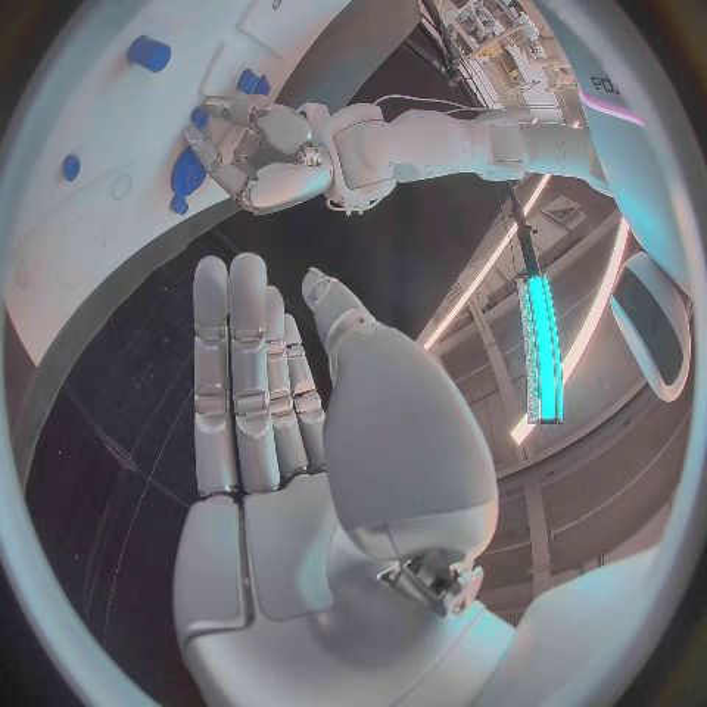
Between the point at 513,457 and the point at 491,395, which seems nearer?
the point at 513,457

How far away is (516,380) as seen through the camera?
5.512 ft

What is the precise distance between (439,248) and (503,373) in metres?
1.249

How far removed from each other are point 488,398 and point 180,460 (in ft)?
8.533

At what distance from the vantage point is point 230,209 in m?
0.373

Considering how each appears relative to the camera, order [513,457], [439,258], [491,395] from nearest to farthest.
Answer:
[439,258] < [513,457] < [491,395]

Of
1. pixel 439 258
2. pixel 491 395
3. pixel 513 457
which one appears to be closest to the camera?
pixel 439 258

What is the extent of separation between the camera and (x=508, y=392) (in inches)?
56.60

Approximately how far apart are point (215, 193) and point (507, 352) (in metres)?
2.618

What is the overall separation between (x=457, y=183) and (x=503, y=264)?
7.327 ft

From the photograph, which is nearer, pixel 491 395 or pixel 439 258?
pixel 439 258

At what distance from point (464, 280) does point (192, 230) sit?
10.138 feet

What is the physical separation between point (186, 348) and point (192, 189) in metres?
0.674

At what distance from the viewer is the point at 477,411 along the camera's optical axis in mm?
1956

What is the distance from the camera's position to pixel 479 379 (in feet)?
6.647

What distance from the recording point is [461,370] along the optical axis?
222.8 centimetres

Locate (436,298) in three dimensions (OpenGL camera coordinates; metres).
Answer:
(0.578, 0.281, -1.190)

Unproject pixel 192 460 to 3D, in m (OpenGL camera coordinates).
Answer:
(-0.605, -0.337, -0.594)

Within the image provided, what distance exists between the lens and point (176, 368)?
1.959 feet

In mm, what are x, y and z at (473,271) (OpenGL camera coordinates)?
(1863, 955, -2494)

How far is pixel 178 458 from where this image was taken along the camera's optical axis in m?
0.552

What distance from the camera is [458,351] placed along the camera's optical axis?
234.8cm
